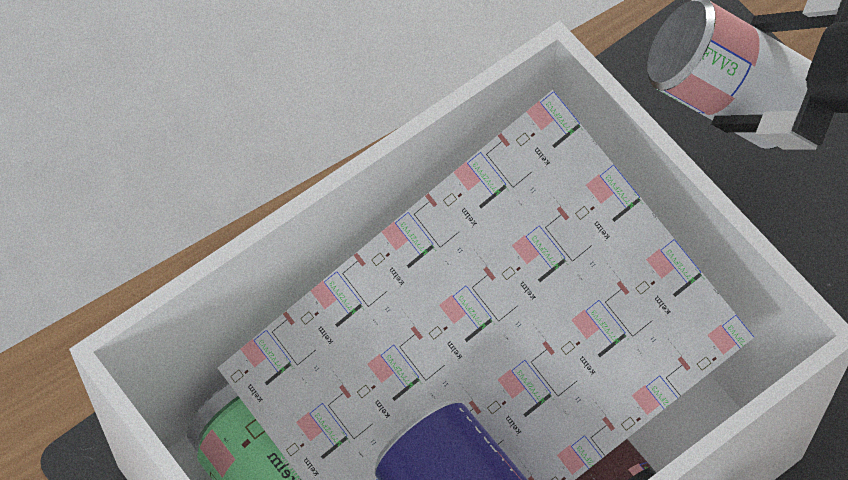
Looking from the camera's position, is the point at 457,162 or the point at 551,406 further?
the point at 457,162

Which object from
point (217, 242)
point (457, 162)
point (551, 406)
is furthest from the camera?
point (217, 242)

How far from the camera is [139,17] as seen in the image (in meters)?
2.59

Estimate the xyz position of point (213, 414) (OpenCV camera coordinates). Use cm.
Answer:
(-14.7, 12.2, 137.4)

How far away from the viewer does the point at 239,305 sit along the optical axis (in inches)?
52.59

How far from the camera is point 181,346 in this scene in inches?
52.16

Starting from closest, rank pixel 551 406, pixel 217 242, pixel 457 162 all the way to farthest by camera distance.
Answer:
1. pixel 551 406
2. pixel 457 162
3. pixel 217 242

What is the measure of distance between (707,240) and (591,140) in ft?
0.35

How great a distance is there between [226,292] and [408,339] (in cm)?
12.6

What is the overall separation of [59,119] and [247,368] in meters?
1.25

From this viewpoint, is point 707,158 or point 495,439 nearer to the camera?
point 495,439

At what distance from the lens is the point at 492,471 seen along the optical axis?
1.24 meters

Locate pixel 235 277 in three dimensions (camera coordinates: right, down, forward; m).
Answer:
(-0.124, 0.025, 1.298)

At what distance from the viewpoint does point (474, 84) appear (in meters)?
1.33

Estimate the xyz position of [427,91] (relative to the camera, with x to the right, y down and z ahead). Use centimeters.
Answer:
(0.5, -19.1, 254.3)

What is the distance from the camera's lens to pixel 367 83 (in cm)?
254.8

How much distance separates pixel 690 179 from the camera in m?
1.30

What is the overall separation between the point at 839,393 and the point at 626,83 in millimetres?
305

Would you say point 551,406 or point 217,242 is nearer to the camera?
point 551,406

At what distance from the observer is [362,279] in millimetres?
1331

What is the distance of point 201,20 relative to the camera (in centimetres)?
259.1

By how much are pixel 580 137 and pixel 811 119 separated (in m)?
0.16

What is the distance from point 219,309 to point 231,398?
0.276 ft
